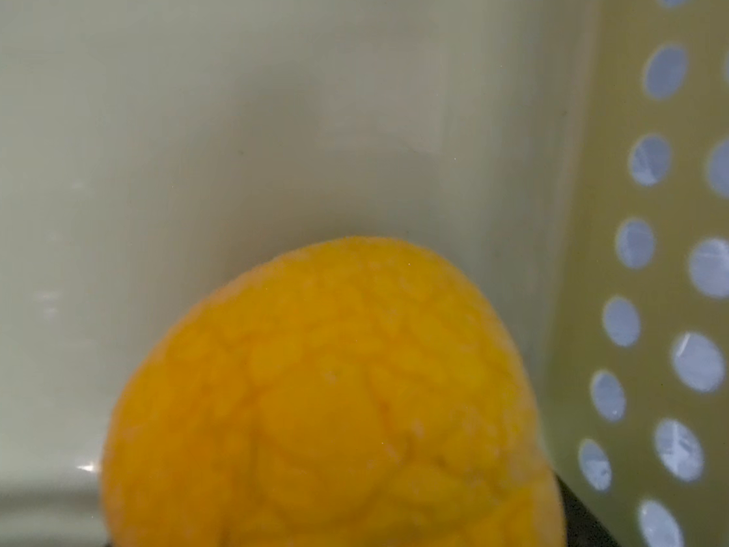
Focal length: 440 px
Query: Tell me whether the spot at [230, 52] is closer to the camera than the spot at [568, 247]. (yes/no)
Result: yes
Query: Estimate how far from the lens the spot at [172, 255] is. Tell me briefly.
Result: Depth: 88 mm.
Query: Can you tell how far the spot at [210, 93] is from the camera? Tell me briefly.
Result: Close to 80 mm.
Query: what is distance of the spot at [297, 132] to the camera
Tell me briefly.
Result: 85 mm from the camera.
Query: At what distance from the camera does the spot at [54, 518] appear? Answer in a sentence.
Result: I'd say 100 mm.
